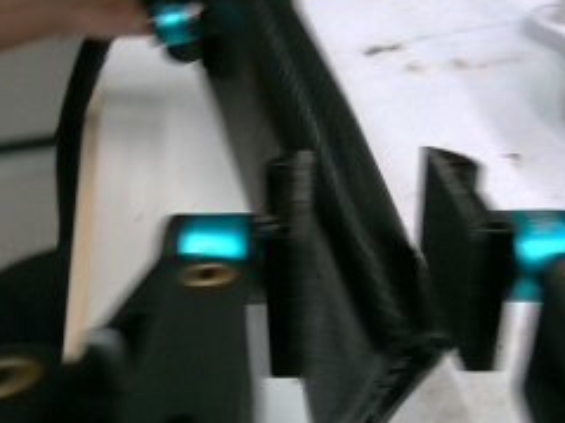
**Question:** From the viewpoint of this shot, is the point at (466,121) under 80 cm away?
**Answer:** yes

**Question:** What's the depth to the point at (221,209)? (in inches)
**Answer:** 12.1 in

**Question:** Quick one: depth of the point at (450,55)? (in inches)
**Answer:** 16.2 in

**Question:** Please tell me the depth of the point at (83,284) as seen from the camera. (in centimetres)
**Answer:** 27.8 cm

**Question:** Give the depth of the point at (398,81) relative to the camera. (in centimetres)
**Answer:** 39.0 cm

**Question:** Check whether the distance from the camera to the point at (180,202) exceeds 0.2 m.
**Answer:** yes

